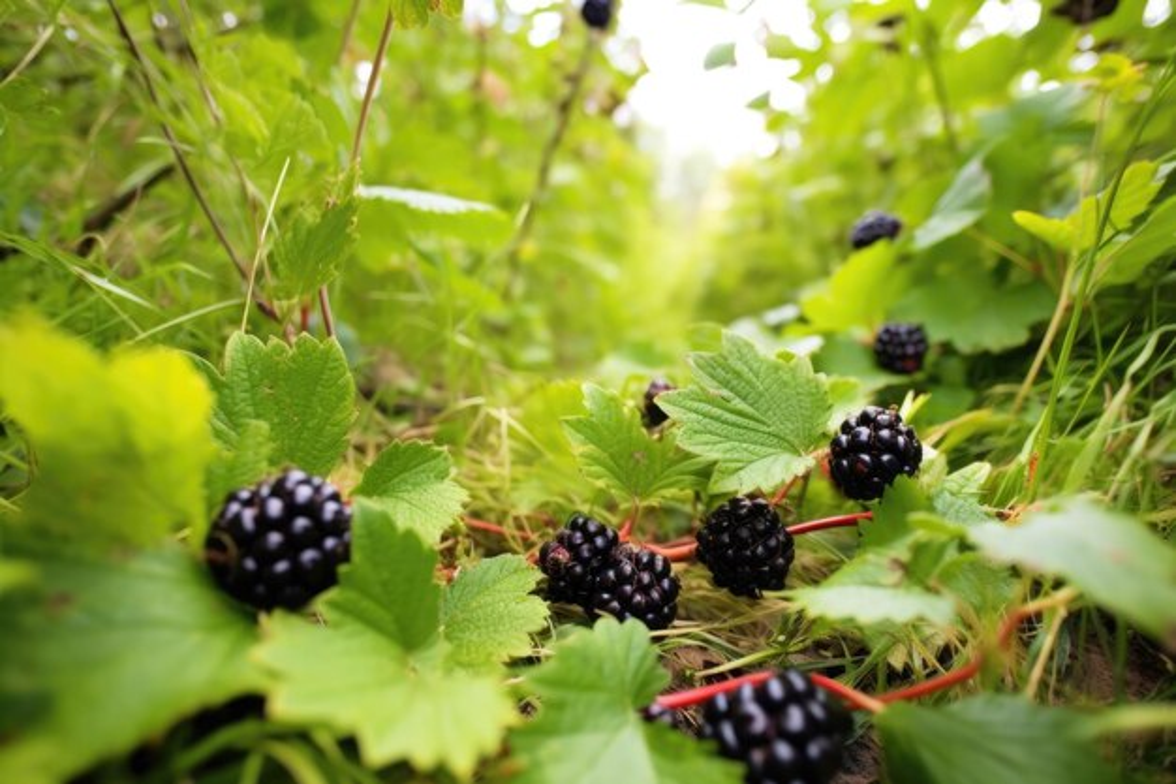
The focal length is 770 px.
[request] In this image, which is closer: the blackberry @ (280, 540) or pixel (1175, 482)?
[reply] the blackberry @ (280, 540)
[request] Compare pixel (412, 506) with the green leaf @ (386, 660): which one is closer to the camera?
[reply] the green leaf @ (386, 660)
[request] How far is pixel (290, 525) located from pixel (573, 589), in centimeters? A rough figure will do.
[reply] 6cm
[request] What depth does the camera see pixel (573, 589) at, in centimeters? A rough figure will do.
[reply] 16cm
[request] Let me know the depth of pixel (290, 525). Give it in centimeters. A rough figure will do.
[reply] 12cm
